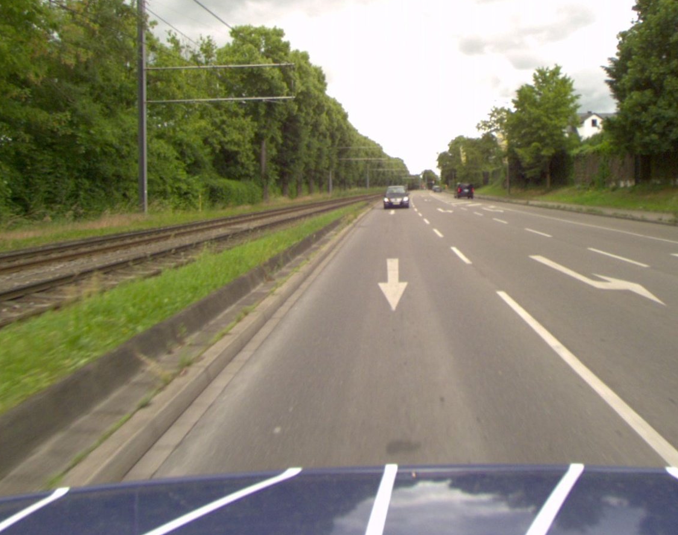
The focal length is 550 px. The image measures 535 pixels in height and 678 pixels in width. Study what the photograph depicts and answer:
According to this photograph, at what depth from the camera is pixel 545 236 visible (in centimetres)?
1509

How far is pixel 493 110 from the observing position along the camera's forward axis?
73690mm

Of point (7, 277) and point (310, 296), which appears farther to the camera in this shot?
point (7, 277)

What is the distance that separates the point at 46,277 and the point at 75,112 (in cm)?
1316

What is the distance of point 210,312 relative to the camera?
20.9ft

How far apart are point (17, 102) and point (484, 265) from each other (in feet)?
64.9

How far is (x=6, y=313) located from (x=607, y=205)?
30.7 metres

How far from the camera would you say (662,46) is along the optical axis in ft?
81.8

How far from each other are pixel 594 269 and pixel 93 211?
75.4ft

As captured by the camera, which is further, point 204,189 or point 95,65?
point 204,189

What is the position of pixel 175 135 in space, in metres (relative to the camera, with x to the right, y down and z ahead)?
(-9.90, -8.32, 34.25)

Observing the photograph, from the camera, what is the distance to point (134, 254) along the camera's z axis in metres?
15.8

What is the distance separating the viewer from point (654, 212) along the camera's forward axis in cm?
2426

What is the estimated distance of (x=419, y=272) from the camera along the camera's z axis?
9.91 m

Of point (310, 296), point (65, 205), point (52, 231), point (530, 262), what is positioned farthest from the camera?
point (65, 205)

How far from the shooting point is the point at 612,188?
118 ft

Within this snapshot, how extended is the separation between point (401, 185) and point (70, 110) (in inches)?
922

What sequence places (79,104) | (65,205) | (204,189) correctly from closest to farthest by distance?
(79,104)
(65,205)
(204,189)

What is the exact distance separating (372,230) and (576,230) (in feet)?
24.0

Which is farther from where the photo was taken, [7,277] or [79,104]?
[79,104]

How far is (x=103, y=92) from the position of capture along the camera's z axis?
25460 millimetres

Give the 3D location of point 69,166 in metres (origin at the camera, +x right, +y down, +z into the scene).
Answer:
(-11.13, -4.38, 23.94)

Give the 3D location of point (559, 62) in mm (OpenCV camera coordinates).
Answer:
(21843, -20102, 49697)
